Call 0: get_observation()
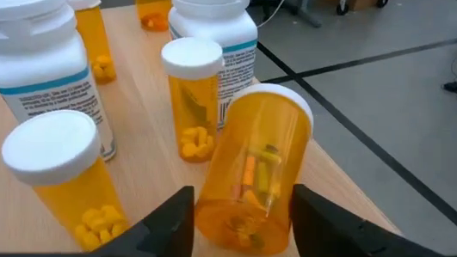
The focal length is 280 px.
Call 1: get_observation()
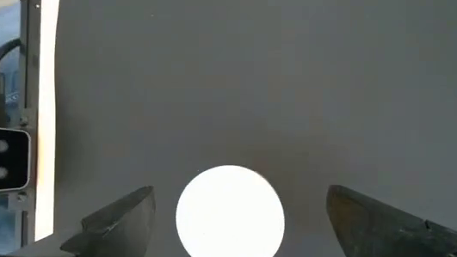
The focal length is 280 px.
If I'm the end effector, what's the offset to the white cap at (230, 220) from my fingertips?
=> 0.4 cm to the left / 1.5 cm down / 0.4 cm forward
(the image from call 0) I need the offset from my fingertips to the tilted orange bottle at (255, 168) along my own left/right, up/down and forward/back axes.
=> 0.4 cm to the right / 1.5 cm up / 0.8 cm back
